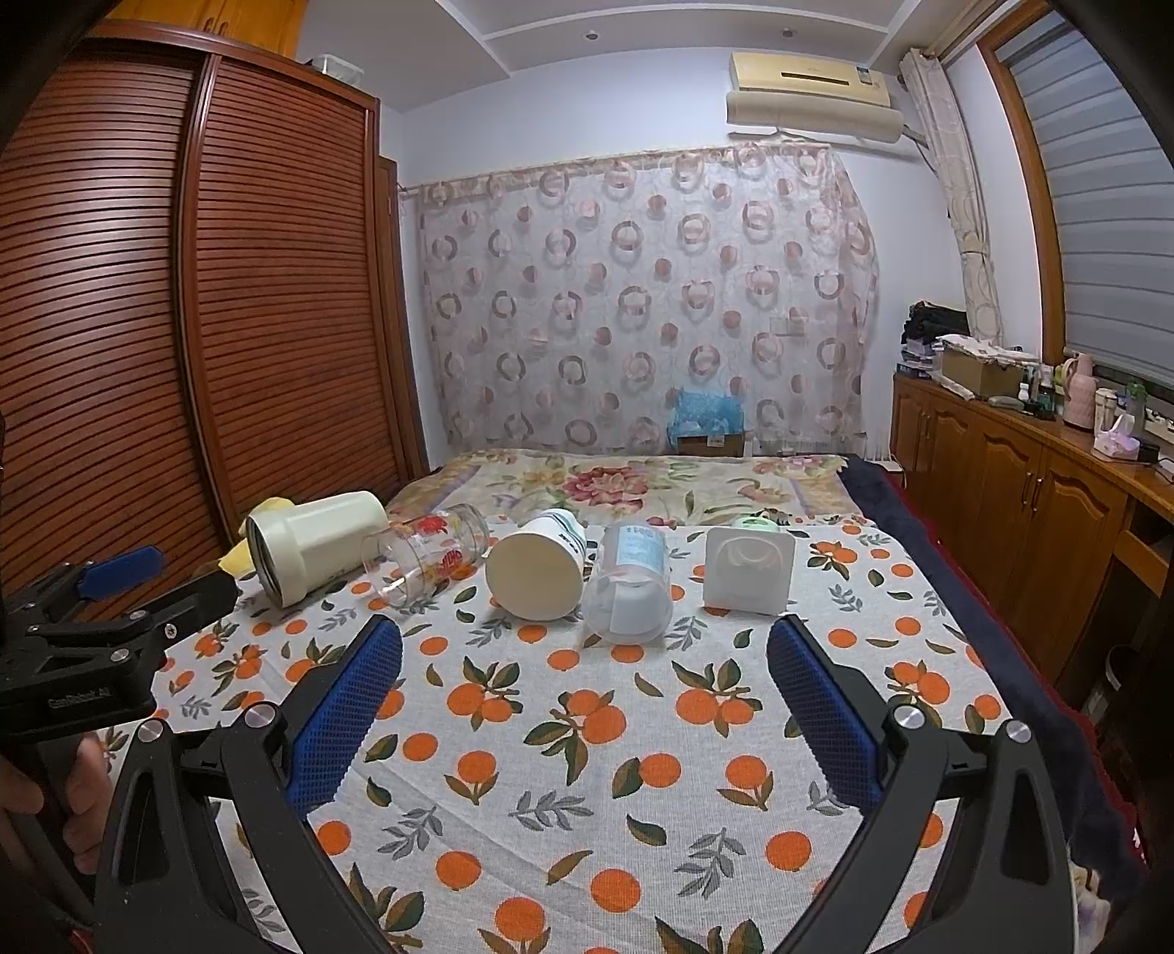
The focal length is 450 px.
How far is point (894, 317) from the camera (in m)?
1.727
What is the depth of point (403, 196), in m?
2.012
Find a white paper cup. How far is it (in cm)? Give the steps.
Location: (536, 564)
Endpoints: (517, 530), (571, 610)
Size in the image = √((571 - 517)² + (610 - 530)²) = 97 px
Physical size ≈ 7.0 cm
Depth = focal length · physical size / size in the image = 450 · 7.0 / 97 = 32.5 cm
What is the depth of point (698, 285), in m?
1.938
